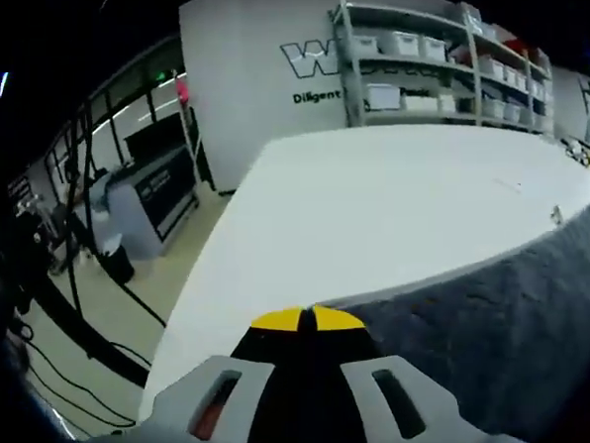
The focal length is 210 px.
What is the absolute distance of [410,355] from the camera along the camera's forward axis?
0.087m

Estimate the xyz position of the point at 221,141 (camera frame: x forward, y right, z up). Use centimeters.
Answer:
(213.0, -82.4, 88.0)

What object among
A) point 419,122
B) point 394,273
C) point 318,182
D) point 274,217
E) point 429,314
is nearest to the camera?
point 429,314

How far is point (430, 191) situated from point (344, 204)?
0.403 ft

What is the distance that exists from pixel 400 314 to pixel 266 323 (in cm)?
8.1

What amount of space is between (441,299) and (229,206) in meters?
0.293

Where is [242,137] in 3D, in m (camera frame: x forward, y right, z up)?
(2.160, -0.592, 0.923)

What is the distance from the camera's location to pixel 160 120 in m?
2.189

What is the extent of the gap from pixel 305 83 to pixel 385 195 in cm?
223.8

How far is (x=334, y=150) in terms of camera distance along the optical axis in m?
0.481

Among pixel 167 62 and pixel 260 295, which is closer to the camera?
pixel 260 295

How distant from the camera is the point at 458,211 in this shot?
0.632ft

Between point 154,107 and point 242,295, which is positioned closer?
point 242,295

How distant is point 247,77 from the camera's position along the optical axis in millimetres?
1846

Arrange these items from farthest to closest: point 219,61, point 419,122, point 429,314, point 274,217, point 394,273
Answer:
point 419,122 → point 219,61 → point 274,217 → point 394,273 → point 429,314

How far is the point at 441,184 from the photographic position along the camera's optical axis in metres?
0.252

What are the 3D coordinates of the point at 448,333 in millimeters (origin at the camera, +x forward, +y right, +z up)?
(88, 91, -68)

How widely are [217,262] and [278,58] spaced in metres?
2.388

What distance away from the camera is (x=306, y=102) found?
2.060 m

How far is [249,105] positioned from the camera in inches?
79.14

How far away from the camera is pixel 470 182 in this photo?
24.0 centimetres

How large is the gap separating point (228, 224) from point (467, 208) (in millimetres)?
304
